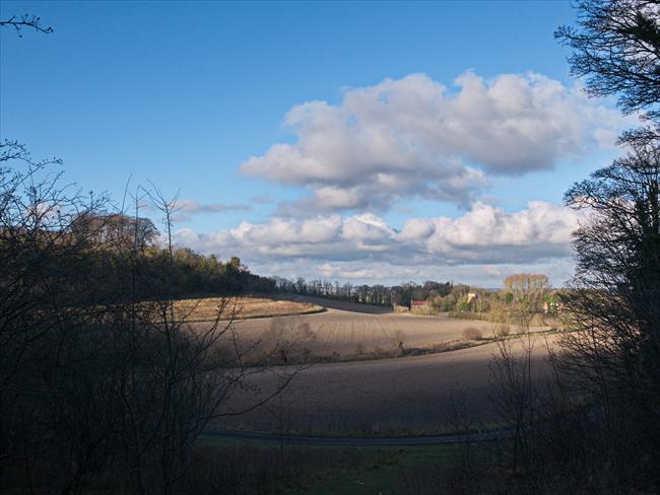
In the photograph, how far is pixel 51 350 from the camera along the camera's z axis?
7.47 m

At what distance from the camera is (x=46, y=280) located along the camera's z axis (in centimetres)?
723

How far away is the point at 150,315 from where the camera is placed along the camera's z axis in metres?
7.36

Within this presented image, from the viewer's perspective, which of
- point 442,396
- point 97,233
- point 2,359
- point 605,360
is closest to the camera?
point 2,359

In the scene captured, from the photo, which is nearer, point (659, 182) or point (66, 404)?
point (66, 404)

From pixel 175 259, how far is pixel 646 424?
7.90 meters

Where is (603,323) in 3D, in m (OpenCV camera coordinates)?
(6.18, 1.71, 13.62)

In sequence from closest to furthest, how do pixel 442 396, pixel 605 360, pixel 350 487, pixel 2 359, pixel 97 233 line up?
pixel 2 359
pixel 97 233
pixel 605 360
pixel 350 487
pixel 442 396

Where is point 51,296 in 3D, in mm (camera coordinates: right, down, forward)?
(-3219, 569, 6965)

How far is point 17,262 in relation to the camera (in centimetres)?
680

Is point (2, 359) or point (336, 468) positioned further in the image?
point (336, 468)

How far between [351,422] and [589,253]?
2399 centimetres

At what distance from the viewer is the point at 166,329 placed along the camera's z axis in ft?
21.3

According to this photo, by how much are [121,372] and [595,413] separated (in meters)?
9.32

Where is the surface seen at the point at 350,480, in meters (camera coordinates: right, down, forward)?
(0.65, 7.29, 18.86)

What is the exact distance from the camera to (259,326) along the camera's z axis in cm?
7944

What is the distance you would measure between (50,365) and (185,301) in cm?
224

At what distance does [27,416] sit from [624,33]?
13.0 m

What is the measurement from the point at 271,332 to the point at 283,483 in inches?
2037

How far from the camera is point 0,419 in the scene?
830 centimetres

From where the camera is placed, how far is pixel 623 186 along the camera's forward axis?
17938mm

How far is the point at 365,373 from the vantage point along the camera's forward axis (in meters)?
58.5

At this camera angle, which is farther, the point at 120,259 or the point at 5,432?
the point at 5,432
